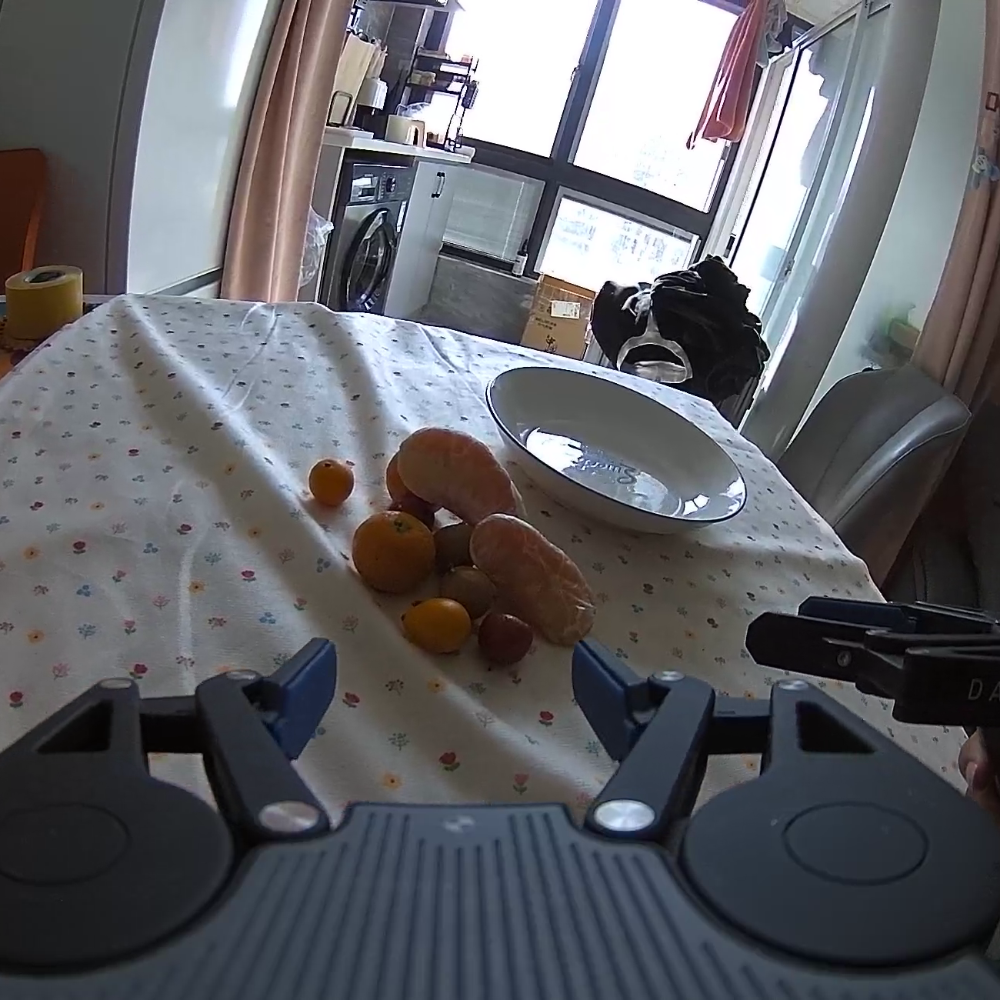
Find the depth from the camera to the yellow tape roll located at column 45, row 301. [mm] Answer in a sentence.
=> The z-distance from the camera to the yellow tape roll located at column 45, row 301 is 381 millimeters.
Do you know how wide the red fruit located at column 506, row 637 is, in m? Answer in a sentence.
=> The width across the red fruit located at column 506, row 637 works out to 0.025 meters.
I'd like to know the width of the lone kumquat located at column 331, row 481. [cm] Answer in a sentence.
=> In reality, the lone kumquat located at column 331, row 481 is 2.6 centimeters wide.
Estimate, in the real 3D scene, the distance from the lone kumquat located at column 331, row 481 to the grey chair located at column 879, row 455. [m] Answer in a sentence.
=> Between the lone kumquat located at column 331, row 481 and the grey chair located at column 879, row 455, the distance is 1.072 meters.
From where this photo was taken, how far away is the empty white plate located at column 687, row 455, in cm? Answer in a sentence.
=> In camera coordinates, the empty white plate located at column 687, row 455 has a depth of 43.9 centimeters.
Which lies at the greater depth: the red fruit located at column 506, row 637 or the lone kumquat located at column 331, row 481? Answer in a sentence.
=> In this photo, of the red fruit located at column 506, row 637 and the lone kumquat located at column 331, row 481, the more distant one is the lone kumquat.
